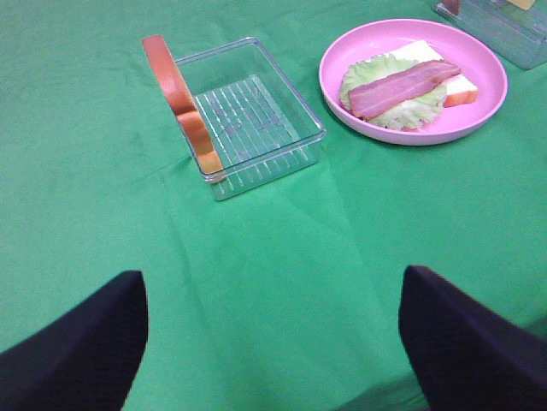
Would a leftward sideways sweep of the gripper, in the camera's view, be the direction that could clip the leaning bread slice at pixel (175, 98)?
Answer:
yes
If you kept only the pixel columns with index above width / 2, would the part of the plate at pixel (414, 132) still be visible?
Answer:
yes
